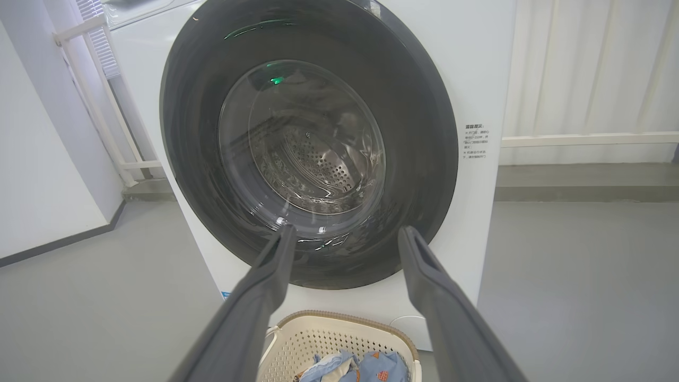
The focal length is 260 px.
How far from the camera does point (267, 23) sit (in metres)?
0.33

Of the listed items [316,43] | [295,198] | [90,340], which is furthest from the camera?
[90,340]

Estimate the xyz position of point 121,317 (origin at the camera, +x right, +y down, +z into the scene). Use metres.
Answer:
(-0.716, 0.346, 0.844)

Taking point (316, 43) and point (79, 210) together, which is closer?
point (316, 43)

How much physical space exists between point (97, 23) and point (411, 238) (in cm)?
217.7

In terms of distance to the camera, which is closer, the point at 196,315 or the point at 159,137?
the point at 159,137

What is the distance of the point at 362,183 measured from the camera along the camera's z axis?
0.46 meters

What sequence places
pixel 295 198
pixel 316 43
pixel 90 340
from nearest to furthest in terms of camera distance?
pixel 316 43 < pixel 295 198 < pixel 90 340

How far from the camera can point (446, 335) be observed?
0.07m

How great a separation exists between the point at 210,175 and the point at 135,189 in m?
1.90

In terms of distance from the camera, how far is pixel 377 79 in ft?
1.06

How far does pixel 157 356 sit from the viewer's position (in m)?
0.69

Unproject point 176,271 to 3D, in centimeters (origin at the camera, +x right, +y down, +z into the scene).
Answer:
(-64.5, 23.7, 103.5)

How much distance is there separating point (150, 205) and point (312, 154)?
1.78 meters

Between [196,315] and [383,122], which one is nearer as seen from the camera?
[383,122]

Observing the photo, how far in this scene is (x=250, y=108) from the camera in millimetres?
435

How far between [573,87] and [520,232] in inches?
26.09

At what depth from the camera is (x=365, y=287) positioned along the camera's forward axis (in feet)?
1.73

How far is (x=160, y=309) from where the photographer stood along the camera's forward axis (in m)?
0.85

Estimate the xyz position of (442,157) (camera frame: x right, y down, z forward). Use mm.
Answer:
(133, -71, 331)

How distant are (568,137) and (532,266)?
2.335 ft

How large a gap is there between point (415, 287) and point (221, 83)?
43.8 cm

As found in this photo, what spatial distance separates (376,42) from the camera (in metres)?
0.30
